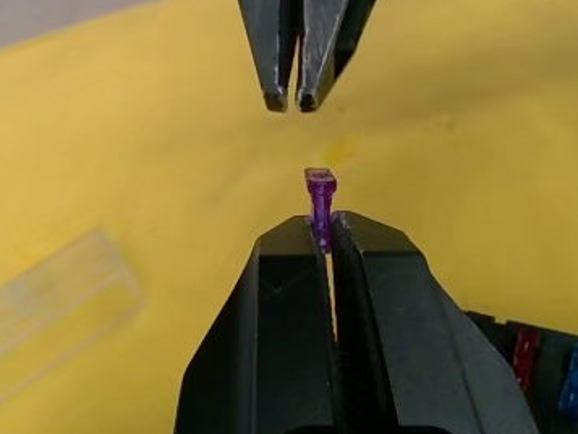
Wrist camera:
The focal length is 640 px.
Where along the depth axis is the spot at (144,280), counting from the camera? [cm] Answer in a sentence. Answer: The z-distance from the camera to the spot at (144,280) is 27.8 cm.
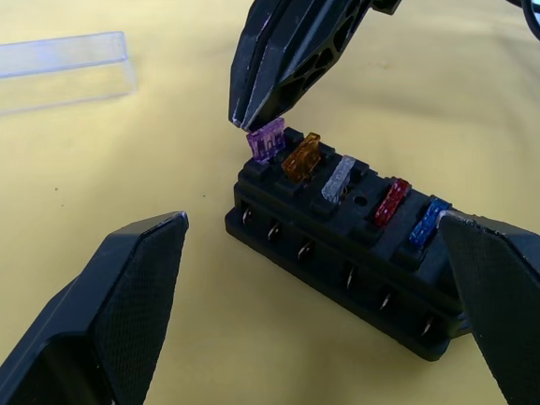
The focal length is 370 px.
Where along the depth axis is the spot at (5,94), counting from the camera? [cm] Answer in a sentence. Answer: The z-distance from the camera to the spot at (5,94) is 21.0 cm.
